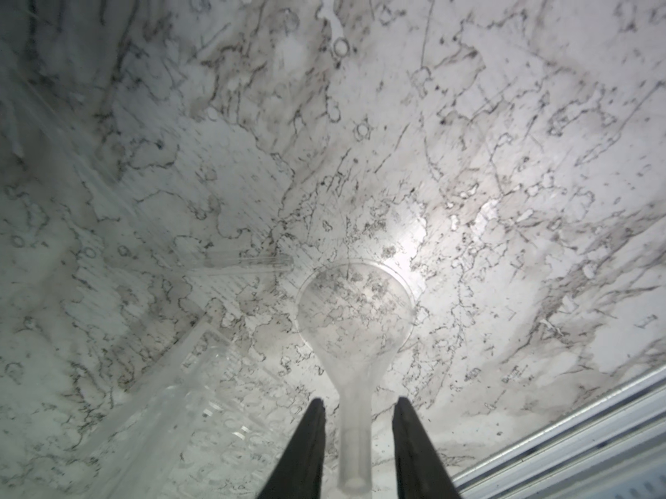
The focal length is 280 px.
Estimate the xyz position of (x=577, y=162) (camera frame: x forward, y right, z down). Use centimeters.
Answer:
(10.9, 10.3, -3.4)

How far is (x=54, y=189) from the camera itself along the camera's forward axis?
130mm

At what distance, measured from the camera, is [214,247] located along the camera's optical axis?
0.444ft

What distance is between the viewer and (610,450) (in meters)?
0.175

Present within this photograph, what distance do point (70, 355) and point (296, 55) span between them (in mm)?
189

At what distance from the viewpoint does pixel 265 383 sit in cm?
16.6

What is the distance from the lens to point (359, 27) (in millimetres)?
99

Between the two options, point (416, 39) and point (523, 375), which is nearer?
point (416, 39)

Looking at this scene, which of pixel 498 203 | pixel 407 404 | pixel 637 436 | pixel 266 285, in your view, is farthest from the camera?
pixel 637 436

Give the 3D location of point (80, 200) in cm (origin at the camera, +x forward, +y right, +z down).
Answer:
(13.1, -10.8, -2.0)

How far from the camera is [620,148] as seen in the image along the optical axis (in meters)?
0.106

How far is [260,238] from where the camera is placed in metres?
0.132

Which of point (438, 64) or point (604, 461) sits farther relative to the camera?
point (604, 461)

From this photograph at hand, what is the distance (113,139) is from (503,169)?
0.159 meters

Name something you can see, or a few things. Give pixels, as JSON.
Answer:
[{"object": "clear funnel", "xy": [354, 311]}, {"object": "clear rack", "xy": [187, 411]}, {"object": "clear tube", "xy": [249, 261]}]

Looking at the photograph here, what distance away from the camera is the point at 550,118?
10.4 cm

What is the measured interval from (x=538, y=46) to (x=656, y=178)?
0.253 ft

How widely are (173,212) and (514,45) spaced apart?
14.9 centimetres
